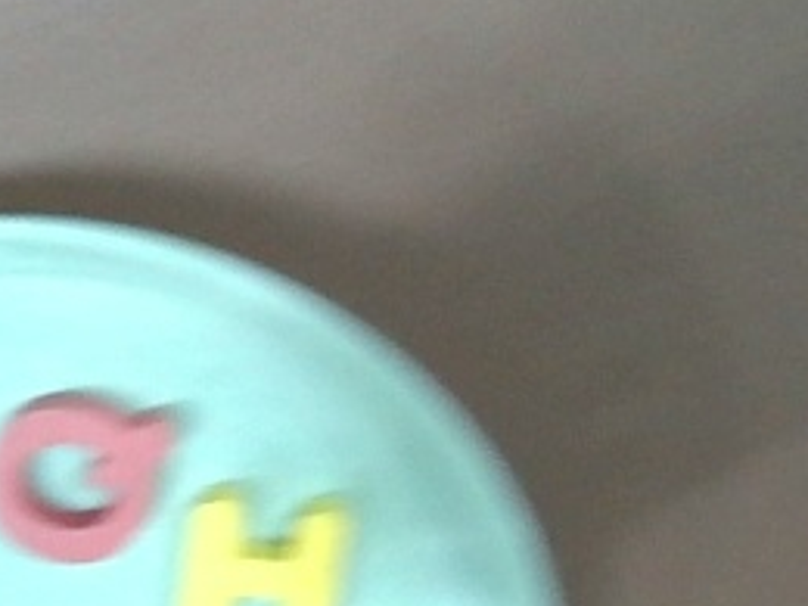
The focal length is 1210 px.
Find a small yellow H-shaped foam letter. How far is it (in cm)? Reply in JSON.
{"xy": [296, 573], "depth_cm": 23.7}
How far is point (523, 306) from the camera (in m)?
0.226
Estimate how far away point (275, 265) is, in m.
0.222
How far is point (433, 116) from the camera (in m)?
0.211
